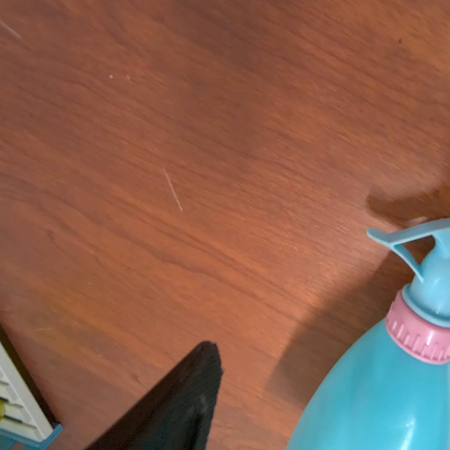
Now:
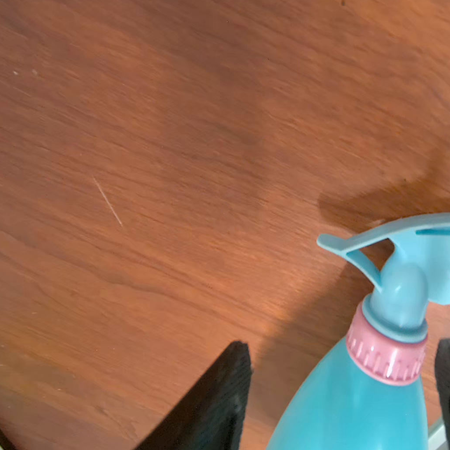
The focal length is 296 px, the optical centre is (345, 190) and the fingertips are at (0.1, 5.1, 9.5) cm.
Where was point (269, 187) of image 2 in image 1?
[318, 188]
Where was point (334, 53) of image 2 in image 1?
[388, 81]
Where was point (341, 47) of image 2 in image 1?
[394, 77]
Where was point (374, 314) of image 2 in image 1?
[414, 300]
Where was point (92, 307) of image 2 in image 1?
[143, 282]
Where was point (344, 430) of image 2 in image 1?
[379, 404]
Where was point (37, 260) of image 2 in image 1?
[101, 236]
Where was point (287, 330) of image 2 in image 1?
[318, 316]
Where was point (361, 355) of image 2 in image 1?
[402, 335]
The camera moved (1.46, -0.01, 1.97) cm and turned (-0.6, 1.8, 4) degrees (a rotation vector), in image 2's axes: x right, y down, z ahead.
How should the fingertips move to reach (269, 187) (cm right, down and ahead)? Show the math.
In image 1: (318, 188)
Lens distortion: small
Without the rotation = (318, 188) rotated by (0.6, -1.8, -4) degrees = (308, 187)
Parallax in x = 308 − 269 = 39 px
Pixels from centre = 308 − 345 = -37 px
Depth = (focal length × move right − pixels from centre × move ahead) / parallax = (296 × 1.46 − (-37) × 1.97) / 39 = (432.16 − (-72.89)) / 39 = 505.05 / 39 = 13.0 cm
Right of the camera = (x − centre x) × depth / focal length = (269 − 345) × 13.0 / 296 = -3.3 cm
Down from the camera = (y − centre y) × depth / focal length = (187 − 190) × 13.0 / 296 = -0.1 cm
From the fingertips = (right, down, depth) − fingertips = (-3.3, -0.1, 13.0) − (0.1, 5.1, 9.5) = (-3.4, -5.2, 3.5) cm
Would closing now pinch that exact spot? no
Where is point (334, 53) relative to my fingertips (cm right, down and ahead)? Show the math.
In image 1: (388, 81)
Lens distortion: small
Without the rotation = (388, 81) rotated by (0.6, -1.8, -4) degrees = (371, 75)
Parallax in x = 371 − 334 = 37 px
Pixels from centre = 371 − 345 = 26 px
Depth = (focal length × move right − pixels from centre × move ahead) / parallax = (296 × 1.46 − 26 × 1.97) / 37 = (432.16 − 51.22) / 37 = 380.94 / 37 = 10.3 cm
Right of the camera ≈ -0.4 cm
Down from the camera ≈ -4.5 cm
From the fingertips = (right, down, depth) − fingertips = (-0.4, -4.5, 10.3) − (0.1, 5.1, 9.5) = (-0.5, -9.6, 0.8) cm
Would closing now pinch that exact spot? no
